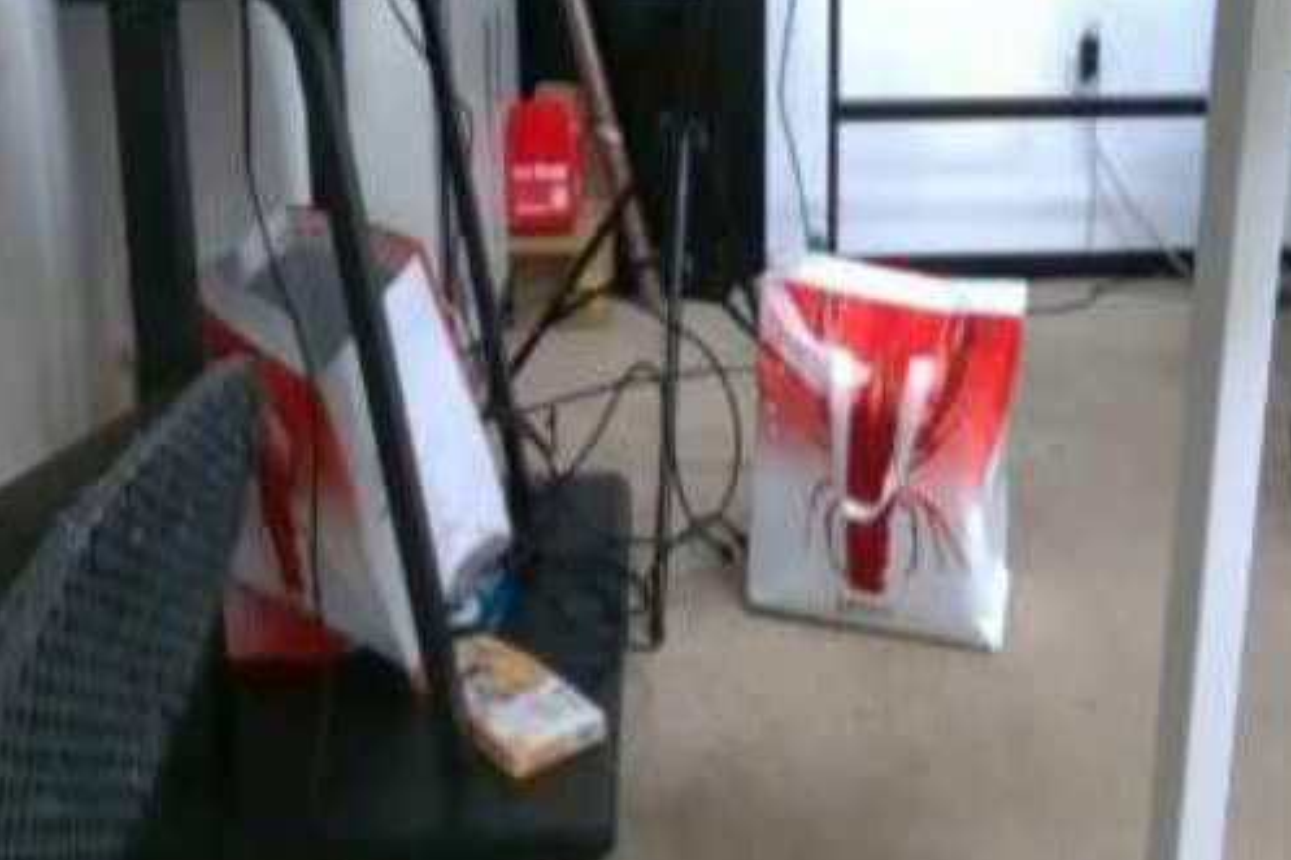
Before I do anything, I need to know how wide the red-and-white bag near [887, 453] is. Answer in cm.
29.1 centimeters
